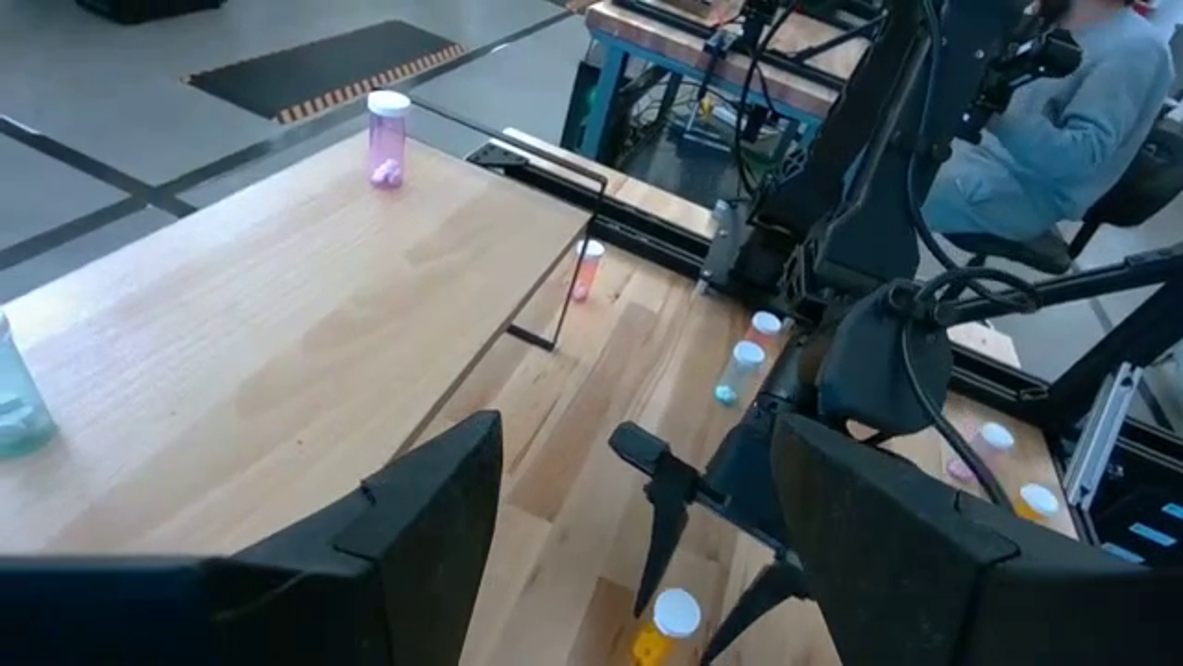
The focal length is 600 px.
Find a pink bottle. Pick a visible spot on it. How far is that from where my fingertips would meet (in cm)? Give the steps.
Where the fingertips would meet: pixel (650, 443), depth ≈ 11.0 cm
Pink bottle: pixel (389, 104), depth ≈ 40.0 cm
Ahead = object depth − fingertip depth = 40.0 − 11.0 = 29.0 cm
Right of the fingertips ≈ -14.8 cm
Down from the fingertips ≈ -17.6 cm
Distance = √(ahead² + right² + down²) = √(29.0² + (-14.8)² + (-17.6)²) = 37.0 cm
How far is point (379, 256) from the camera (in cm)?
37.3
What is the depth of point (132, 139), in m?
2.018
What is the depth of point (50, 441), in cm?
23.9
